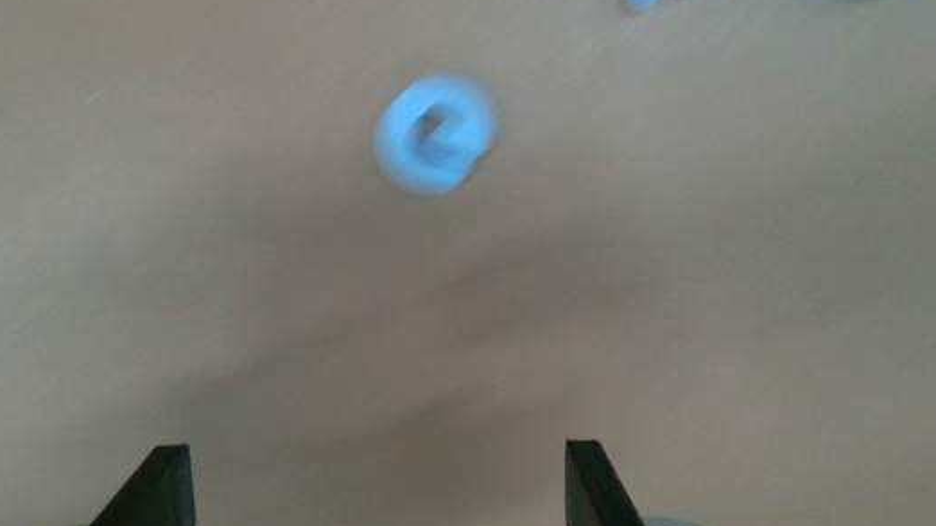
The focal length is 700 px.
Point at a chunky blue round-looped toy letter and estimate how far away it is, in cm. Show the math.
Position in the image: (438, 128)
Opposite edges: (397, 184), (471, 82)
Apparent size = sqrt((471 - 397)**2 + (184 - 82)**2) = 126 px
Physical size ~ 3.9 cm
Distance from the camera = focal length * physical size / apparent size = 700 * 3.9 / 126 = 21.7 cm
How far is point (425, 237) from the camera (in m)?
0.223
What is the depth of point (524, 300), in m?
0.223
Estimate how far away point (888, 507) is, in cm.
22.4
